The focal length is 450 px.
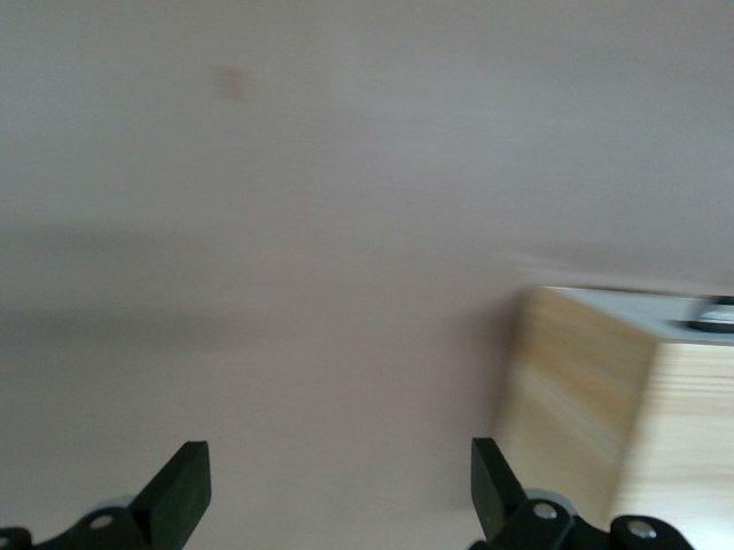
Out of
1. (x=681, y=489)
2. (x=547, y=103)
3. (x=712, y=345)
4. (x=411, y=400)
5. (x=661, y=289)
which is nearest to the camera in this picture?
(x=712, y=345)

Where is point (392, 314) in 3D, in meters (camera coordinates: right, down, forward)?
(0.026, 0.041, 0.529)

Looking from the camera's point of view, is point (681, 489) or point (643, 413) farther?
point (681, 489)

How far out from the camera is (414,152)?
0.485 meters

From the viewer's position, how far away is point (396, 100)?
467 mm

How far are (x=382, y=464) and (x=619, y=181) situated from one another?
0.469 m

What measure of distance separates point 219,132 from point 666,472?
20.75 inches

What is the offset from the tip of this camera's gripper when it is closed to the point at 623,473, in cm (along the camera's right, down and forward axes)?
(23.3, 10.9, 22.3)

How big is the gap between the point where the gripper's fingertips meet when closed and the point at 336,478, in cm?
45.2

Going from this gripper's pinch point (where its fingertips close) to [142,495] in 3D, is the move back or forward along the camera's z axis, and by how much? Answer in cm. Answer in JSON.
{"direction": "back", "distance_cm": 4.8}

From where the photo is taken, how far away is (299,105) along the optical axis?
17.66 inches

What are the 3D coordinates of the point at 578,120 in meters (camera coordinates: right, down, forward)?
(0.243, -0.186, 0.515)

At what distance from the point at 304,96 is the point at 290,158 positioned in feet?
0.206

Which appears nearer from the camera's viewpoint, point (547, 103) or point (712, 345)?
point (712, 345)

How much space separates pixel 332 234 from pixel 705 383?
0.376 metres

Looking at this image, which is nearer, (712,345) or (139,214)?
(712,345)

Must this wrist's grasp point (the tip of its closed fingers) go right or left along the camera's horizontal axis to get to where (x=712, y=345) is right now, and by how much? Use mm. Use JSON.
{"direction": "right", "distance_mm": 298}

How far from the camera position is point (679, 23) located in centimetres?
51.0

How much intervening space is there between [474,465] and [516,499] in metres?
0.031

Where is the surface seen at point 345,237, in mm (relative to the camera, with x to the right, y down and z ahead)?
(-28, -47, 493)

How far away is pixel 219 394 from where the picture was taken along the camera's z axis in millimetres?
509

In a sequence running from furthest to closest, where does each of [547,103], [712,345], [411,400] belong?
[411,400] > [547,103] > [712,345]

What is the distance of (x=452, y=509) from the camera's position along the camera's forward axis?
624 millimetres

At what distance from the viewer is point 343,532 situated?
0.595 metres

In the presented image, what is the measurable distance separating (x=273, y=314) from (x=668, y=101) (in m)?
0.534

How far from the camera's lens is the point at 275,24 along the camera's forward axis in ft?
1.397

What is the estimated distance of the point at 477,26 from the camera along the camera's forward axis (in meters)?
0.465
